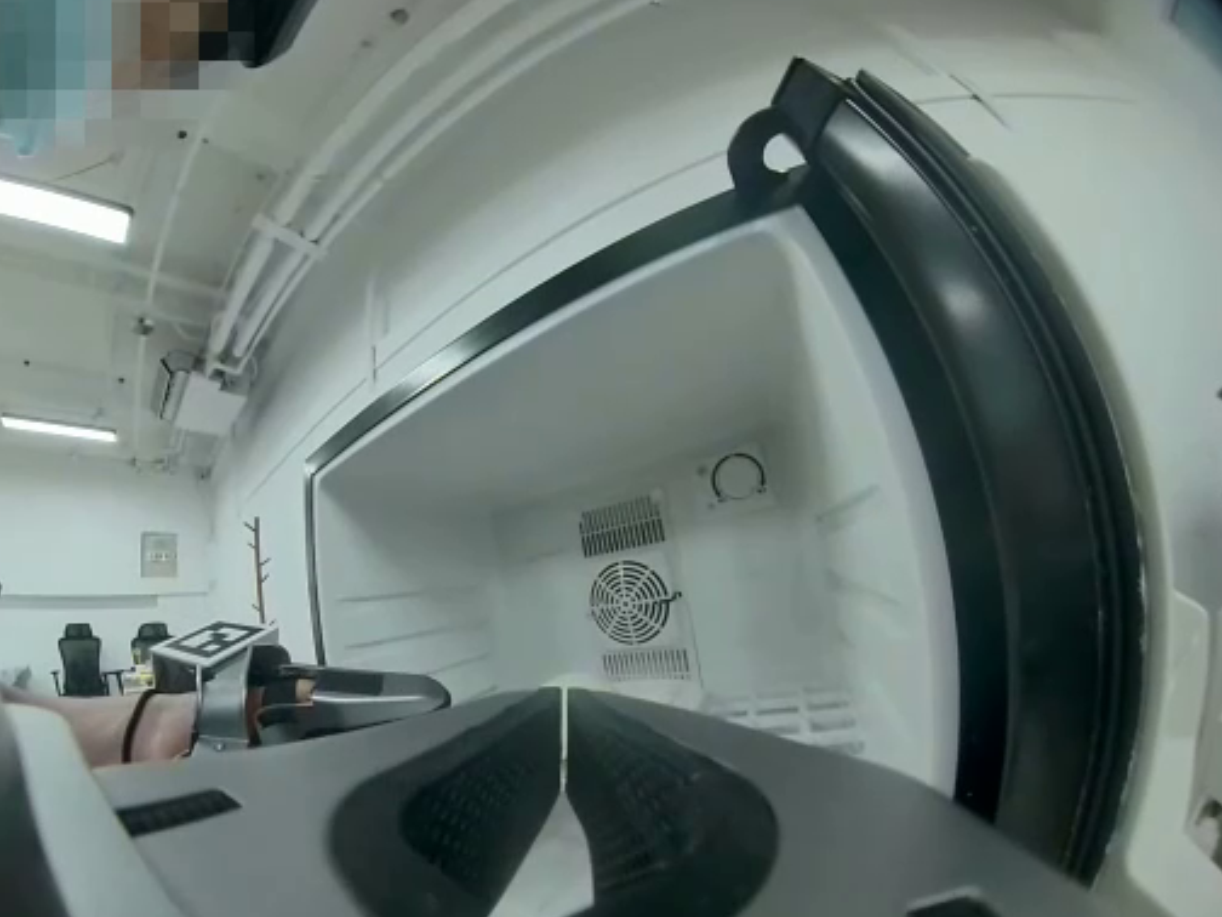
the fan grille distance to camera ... 33.4 cm
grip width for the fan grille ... 8.1 cm
